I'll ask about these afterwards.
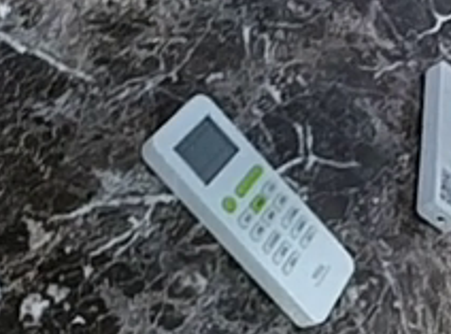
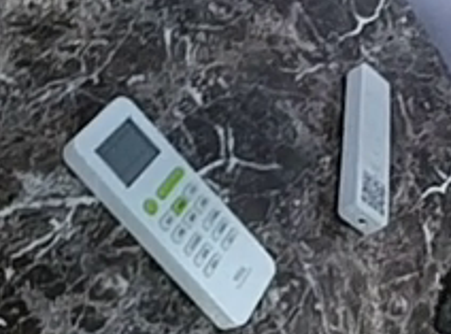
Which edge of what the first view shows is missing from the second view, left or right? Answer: Left.
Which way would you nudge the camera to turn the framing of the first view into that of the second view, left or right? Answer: Right.
